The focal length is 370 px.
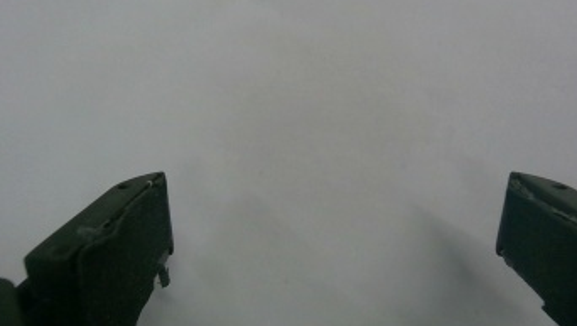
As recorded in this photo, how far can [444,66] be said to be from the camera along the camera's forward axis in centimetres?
15.1

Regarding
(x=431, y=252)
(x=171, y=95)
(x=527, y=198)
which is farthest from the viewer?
(x=171, y=95)

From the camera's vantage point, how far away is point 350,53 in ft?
0.502

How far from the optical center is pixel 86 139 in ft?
0.450

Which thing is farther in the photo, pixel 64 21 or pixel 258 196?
pixel 64 21

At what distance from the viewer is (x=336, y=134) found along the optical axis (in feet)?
0.457

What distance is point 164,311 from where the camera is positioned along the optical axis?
0.376ft

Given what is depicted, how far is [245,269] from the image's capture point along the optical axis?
120mm

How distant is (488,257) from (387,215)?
3.7 cm

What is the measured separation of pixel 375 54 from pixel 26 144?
0.452 feet

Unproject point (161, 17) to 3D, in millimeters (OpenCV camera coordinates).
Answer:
(-54, -62, 159)

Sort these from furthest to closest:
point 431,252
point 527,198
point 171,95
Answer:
point 171,95 → point 431,252 → point 527,198

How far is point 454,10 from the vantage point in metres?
0.161

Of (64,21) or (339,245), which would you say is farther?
(64,21)

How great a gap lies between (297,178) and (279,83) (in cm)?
4.1

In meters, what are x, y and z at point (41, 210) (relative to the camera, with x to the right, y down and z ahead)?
(-0.083, 0.016, 0.126)

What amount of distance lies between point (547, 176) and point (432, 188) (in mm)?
45

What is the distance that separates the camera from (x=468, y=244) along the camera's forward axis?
124 millimetres

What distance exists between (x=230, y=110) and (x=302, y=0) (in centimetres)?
6.3

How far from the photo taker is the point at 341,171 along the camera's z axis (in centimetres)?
13.4

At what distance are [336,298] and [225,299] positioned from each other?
3.5 cm

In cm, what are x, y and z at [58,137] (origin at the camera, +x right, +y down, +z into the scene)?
(-8.4, -0.9, 13.7)

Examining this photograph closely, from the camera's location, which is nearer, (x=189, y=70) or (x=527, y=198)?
(x=527, y=198)
